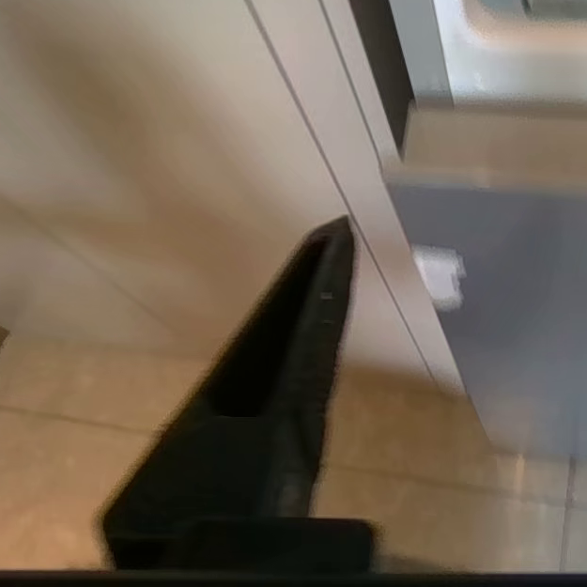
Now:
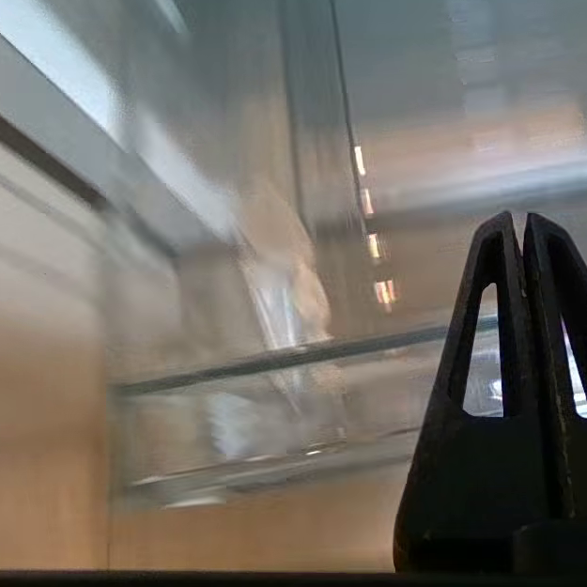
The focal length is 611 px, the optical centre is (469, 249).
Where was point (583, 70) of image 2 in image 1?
out of view
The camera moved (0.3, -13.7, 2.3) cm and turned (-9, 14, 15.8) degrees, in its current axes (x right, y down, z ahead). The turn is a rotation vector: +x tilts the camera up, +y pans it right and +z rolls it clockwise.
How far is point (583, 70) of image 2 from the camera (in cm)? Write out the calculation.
Same point in image 1: out of view, so can't triangulate
Estimated depth ≈ 33.7 cm
